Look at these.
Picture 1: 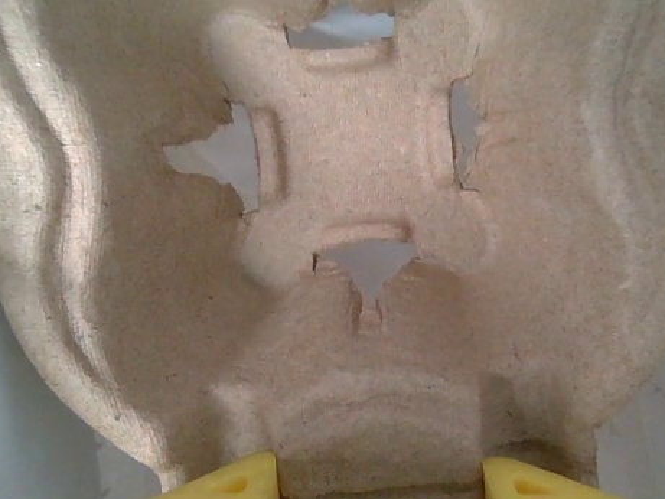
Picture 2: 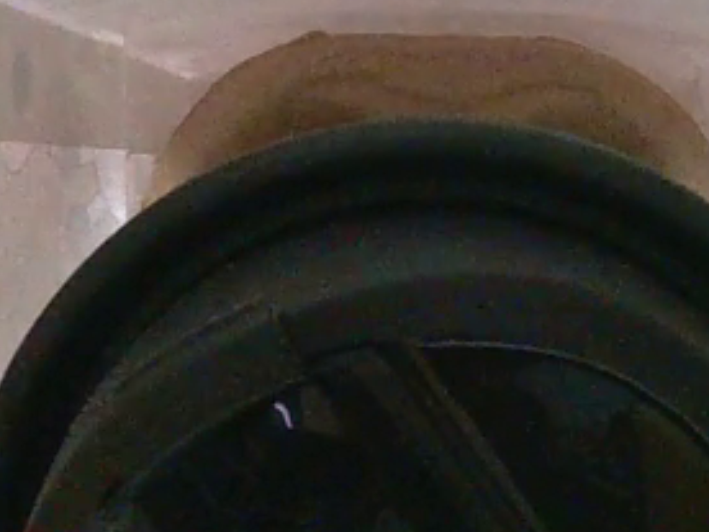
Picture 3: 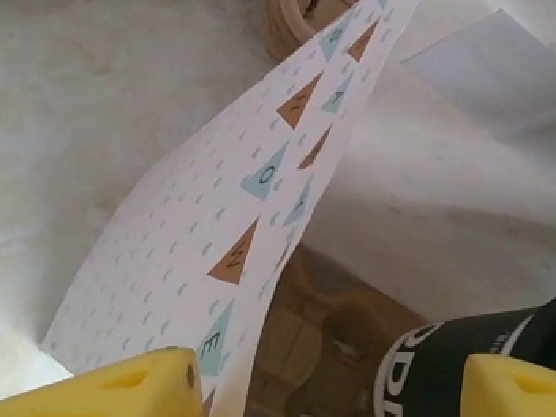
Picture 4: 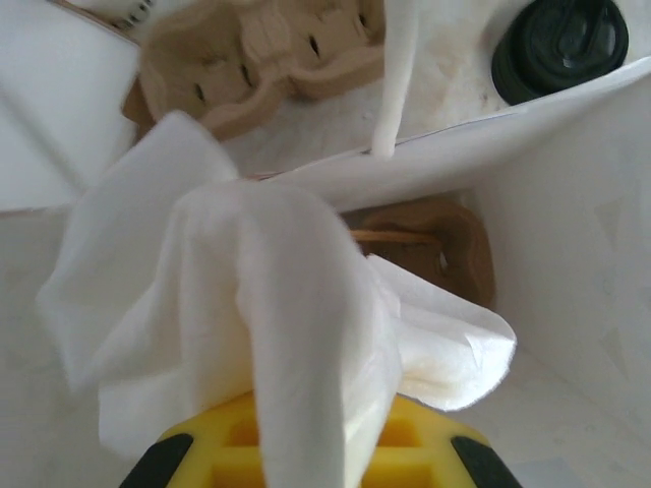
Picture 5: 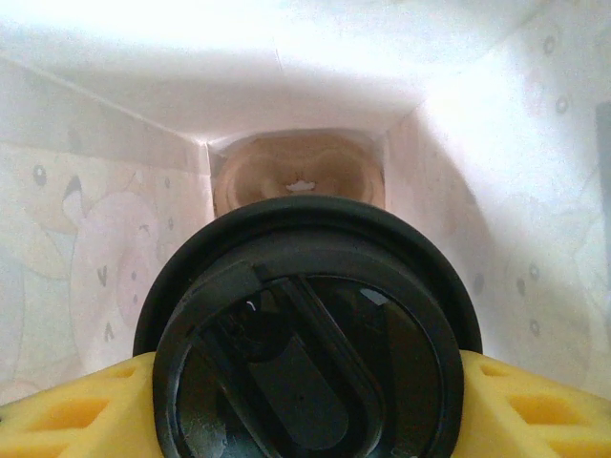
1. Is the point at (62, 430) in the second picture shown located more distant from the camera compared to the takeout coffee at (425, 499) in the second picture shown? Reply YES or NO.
YES
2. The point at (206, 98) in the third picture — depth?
roughly 38.0 cm
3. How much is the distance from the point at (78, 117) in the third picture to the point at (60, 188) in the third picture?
roughly 4.0 cm
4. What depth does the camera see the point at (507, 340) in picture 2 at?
roughly 7.4 cm
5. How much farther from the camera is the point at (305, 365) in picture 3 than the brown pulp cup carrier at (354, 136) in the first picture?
23.1 cm
